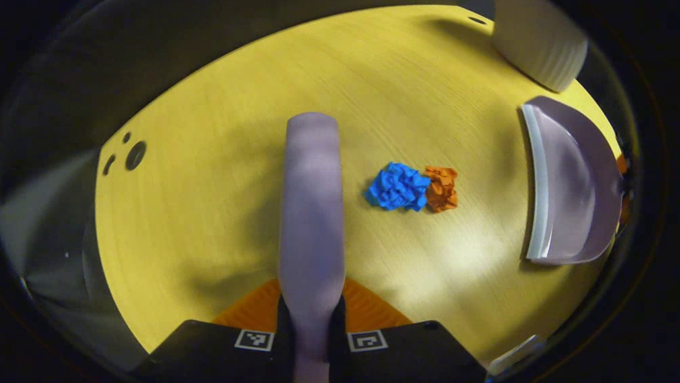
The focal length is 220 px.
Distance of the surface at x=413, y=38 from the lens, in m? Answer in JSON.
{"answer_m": 0.252}
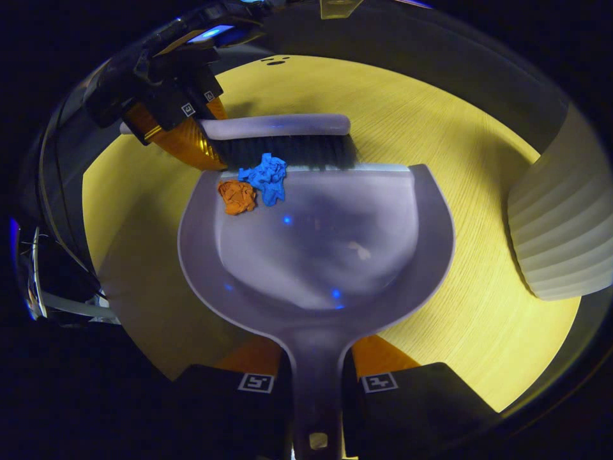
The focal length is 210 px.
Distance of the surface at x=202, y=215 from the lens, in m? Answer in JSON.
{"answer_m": 0.164}
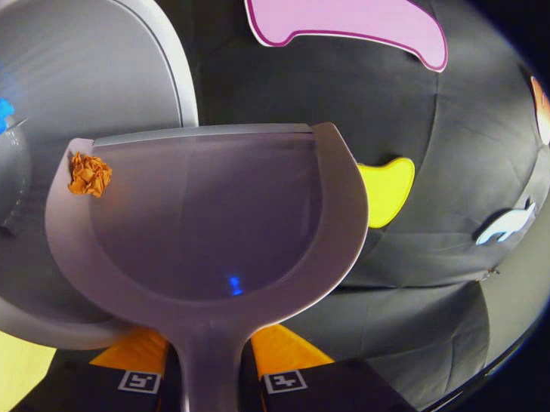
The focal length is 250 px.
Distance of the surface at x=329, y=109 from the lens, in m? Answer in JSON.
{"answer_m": 0.417}
